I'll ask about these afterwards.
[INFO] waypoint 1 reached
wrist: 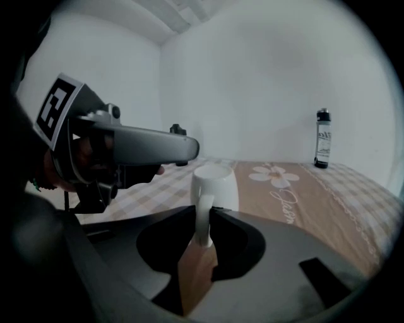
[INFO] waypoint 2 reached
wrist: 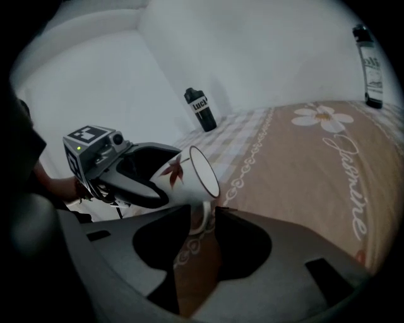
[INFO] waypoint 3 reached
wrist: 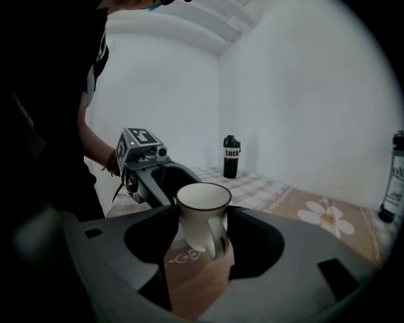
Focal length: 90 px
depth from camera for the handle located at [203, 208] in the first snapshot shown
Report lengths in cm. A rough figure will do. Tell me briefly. Somewhere near 10 cm.
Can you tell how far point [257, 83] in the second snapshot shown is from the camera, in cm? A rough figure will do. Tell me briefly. It's about 31 cm away.
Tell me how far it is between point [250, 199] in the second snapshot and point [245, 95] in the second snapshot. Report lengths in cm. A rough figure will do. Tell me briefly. Around 47 cm, point to point.
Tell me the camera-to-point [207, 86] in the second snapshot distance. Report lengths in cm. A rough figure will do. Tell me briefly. Around 46 cm.
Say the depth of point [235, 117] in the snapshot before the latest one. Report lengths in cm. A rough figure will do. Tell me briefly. Somewhere near 42 cm.
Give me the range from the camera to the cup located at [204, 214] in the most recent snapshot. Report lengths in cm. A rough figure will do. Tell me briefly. Around 8 cm.
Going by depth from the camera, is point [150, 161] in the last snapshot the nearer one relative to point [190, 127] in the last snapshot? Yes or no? yes
